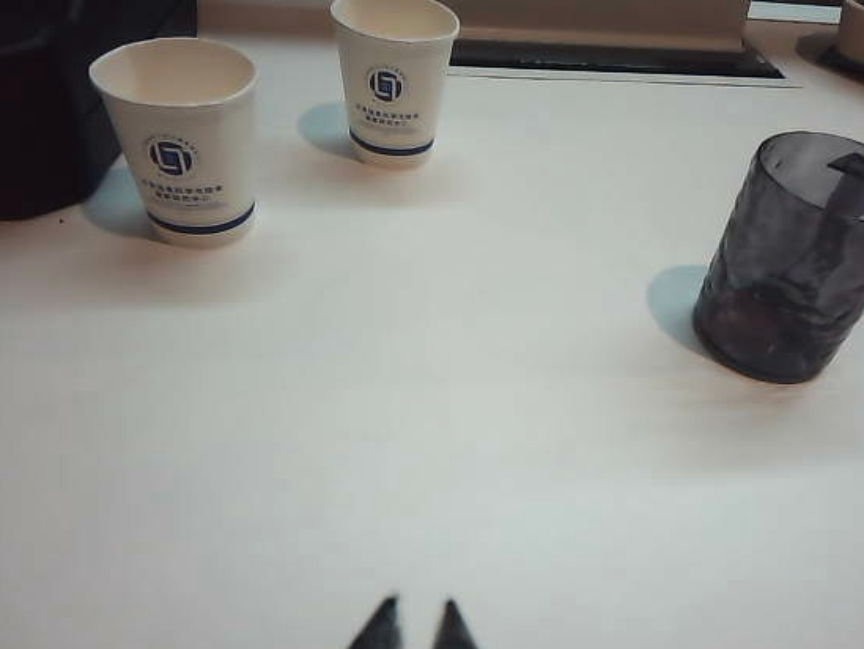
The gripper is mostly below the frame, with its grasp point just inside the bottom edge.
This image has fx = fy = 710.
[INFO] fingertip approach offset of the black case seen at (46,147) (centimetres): 30.1
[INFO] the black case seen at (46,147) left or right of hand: left
